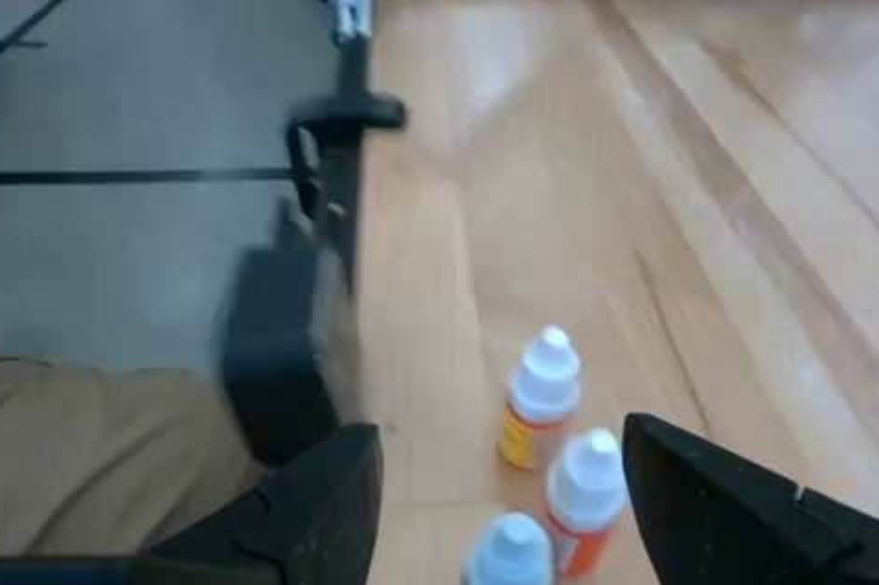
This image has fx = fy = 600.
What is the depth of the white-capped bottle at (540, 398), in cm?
15.9
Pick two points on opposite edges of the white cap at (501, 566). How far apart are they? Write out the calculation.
Real span ~ 1.7 cm
Edge pixels: (468, 566), (550, 566)
Span in pixels = 550 - 468 = 82 px
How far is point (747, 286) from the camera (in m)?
0.233
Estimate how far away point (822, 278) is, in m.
0.237
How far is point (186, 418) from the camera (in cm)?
44.5
